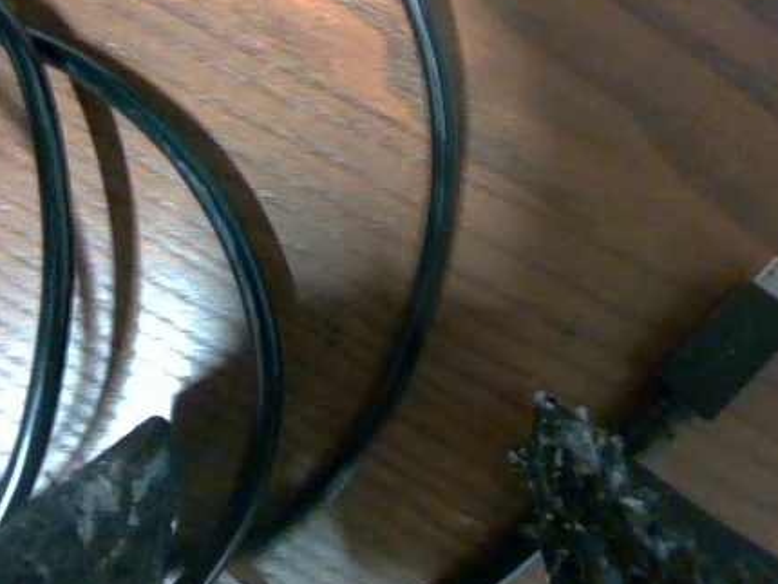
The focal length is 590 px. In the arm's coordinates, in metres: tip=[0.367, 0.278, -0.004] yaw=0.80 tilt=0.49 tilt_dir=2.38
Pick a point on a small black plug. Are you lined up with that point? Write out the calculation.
Small black plug: at (731, 349)
Going straight down, the gripper lands at: (337, 474)
Gap right in the picture ≈ 0.061 m
Gap up in the picture ≈ 0.022 m
Picture right, in the arm's axes = (cos(yaw), sin(yaw)) = (cos(0.80), sin(0.80)) = (0.697, 0.717)
Picture up, in the arm's axes = (-sin(yaw), cos(yaw)) = (-0.717, 0.697)
Move = gap right × picture right + gap up × picture up = 0.061 × (0.697, 0.717) + 0.022 × (-0.717, 0.697) = (0.027, 0.059) m
Target = tip + move = (0.367, 0.278) + (0.027, 0.059) = (0.394, 0.337) m
Distance to move = √(0.027² + 0.059²) = 0.065 m
Lined up (within 0.02 m)? 0.065 ≥ 0.02, so no
